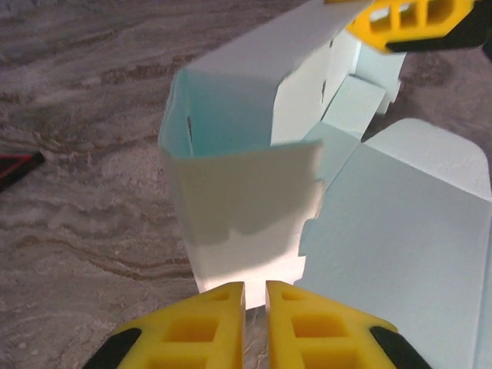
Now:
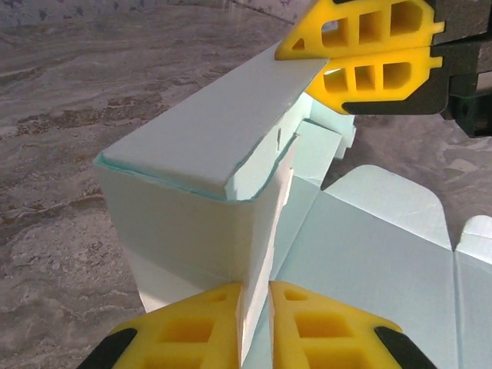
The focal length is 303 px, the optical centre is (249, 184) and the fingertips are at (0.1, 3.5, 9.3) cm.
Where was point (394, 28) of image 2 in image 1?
out of view
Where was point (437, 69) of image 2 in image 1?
[480, 2]
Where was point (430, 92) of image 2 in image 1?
[472, 25]
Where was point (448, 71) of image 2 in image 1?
[490, 3]
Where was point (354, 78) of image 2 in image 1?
[398, 17]
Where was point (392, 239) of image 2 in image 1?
[429, 188]
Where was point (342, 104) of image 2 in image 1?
[385, 44]
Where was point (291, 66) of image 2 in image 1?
[338, 7]
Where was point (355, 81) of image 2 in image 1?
[399, 20]
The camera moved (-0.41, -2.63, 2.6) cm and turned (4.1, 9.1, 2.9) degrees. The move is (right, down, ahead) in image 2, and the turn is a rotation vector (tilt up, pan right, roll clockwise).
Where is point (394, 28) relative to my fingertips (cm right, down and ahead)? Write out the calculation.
In image 1: out of view, so can't triangulate
Depth by eye: about 10.9 cm
Right of the camera = (x - centre x) * depth / focal length = (394 - 249) * 10.9 / 303 = 5.2 cm
Down from the camera = (y - centre y) * depth / focal length = (28 - 184) * 10.9 / 303 = -5.6 cm
Offset = (right, down, depth) - fingertips = (5.2, -5.6, 10.9) - (0.1, 3.5, 9.3) = (5.1, -9.1, 1.6) cm
Is that point where the fingertips would close? no
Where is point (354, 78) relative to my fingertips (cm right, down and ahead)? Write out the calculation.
In image 1: (398, 17)
Lens distortion: too large to triangulate
Depth by eye: about 12.4 cm
Right of the camera = (x - centre x) * depth / focal length = (354 - 249) * 12.4 / 303 = 4.3 cm
Down from the camera = (y - centre y) * depth / focal length = (78 - 184) * 12.4 / 303 = -4.3 cm
Offset = (right, down, depth) - fingertips = (4.3, -4.3, 12.4) - (0.1, 3.5, 9.3) = (4.2, -7.8, 3.1) cm
Is that point where the fingertips would close? no
